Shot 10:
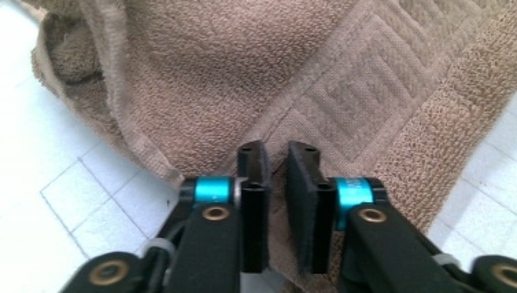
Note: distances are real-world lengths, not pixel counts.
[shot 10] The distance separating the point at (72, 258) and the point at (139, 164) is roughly 4 cm.
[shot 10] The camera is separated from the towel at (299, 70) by 13 cm.
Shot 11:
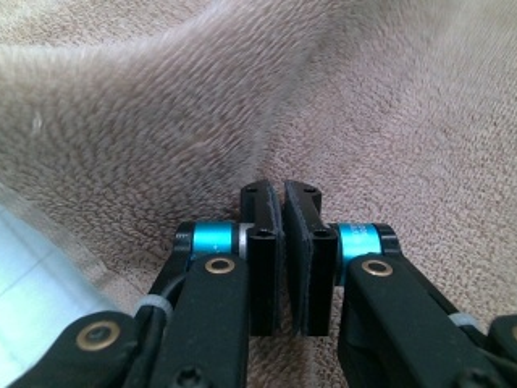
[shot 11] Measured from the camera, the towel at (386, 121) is 14 cm away.
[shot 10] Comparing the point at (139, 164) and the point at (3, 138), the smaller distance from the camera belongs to the point at (139, 164).
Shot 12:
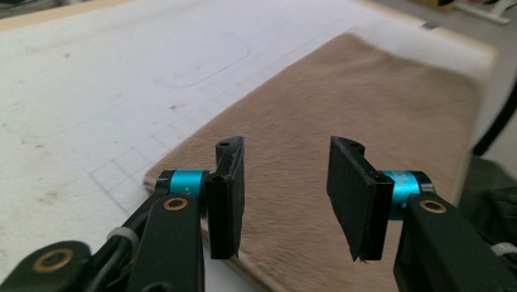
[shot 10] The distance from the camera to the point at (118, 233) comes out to 11 cm.
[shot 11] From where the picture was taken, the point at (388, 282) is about 7 cm away.
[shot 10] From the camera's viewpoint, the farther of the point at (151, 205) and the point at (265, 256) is the point at (151, 205).
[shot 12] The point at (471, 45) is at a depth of 50 cm.
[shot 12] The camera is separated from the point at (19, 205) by 19 cm.
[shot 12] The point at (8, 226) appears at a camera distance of 18 cm.
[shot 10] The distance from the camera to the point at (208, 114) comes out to 11 cm.
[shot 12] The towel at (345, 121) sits 30 cm from the camera.
